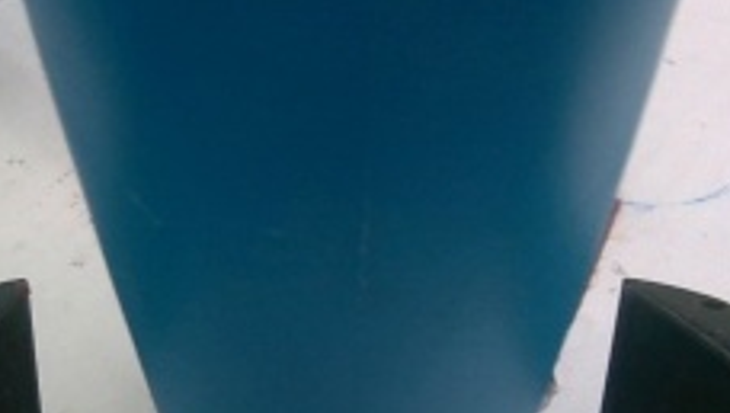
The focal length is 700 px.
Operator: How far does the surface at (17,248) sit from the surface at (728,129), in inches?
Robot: Approx. 12.5 inches.
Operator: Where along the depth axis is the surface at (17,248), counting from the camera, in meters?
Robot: Approx. 0.272 meters.
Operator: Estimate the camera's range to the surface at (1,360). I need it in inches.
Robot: Approx. 3.1 inches.
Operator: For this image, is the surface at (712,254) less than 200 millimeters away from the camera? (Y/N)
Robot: N.
